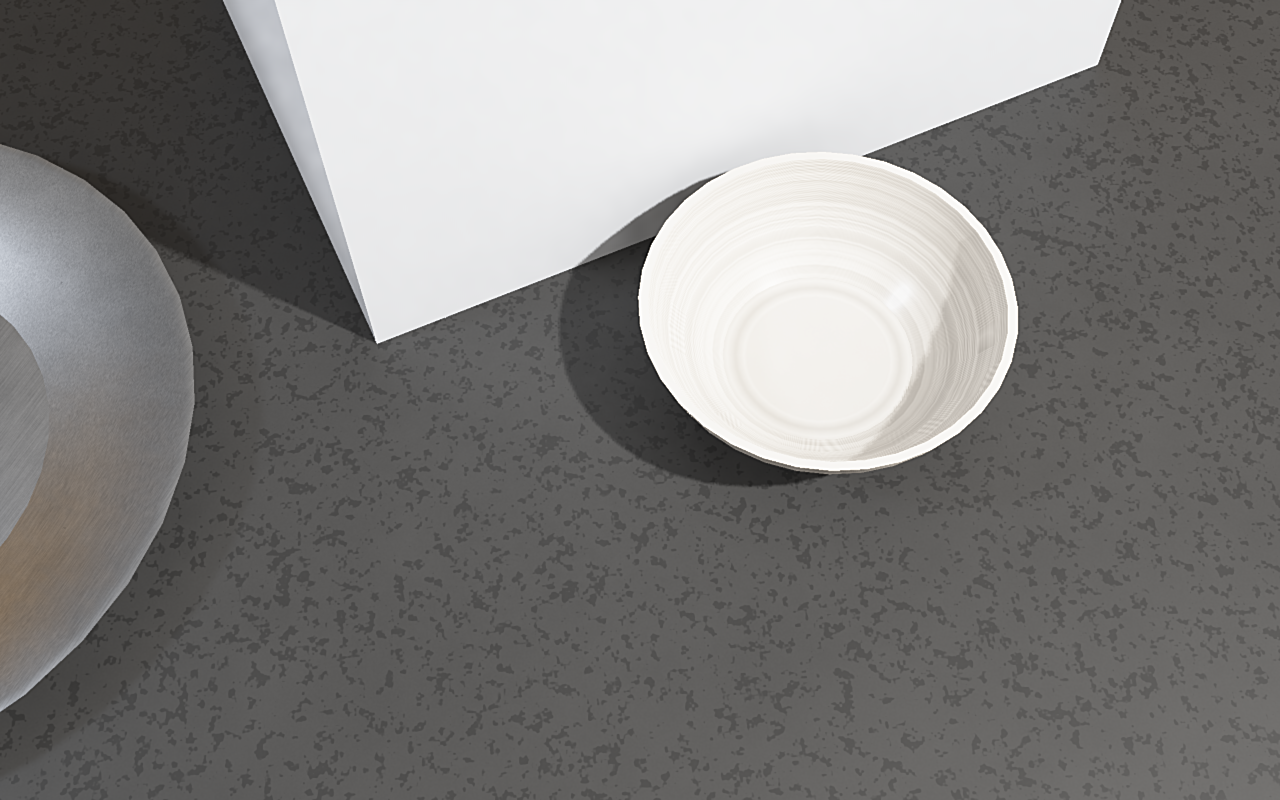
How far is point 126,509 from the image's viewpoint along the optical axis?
19.61 inches

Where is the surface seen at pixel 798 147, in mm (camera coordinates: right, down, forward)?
(57, -92, 563)

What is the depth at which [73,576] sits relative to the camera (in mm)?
489

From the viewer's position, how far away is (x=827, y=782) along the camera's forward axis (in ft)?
1.541

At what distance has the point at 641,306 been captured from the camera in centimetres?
50.8

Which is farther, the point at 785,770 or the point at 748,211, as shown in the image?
the point at 748,211

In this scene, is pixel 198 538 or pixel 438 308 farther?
pixel 438 308

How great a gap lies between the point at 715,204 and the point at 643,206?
0.095 feet

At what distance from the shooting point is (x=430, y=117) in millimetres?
463

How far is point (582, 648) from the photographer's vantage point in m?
0.491

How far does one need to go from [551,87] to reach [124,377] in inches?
7.06

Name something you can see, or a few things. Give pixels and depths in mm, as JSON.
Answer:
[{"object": "bowl", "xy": [828, 312], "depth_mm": 548}]

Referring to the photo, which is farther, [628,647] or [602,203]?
[602,203]

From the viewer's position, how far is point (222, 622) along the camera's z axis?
0.497 m

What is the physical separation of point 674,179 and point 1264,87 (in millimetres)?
241

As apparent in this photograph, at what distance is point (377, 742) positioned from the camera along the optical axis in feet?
1.565

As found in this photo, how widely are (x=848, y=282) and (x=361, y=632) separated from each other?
20.8cm

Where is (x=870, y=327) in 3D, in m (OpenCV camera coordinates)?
(0.081, -0.025, 0.544)
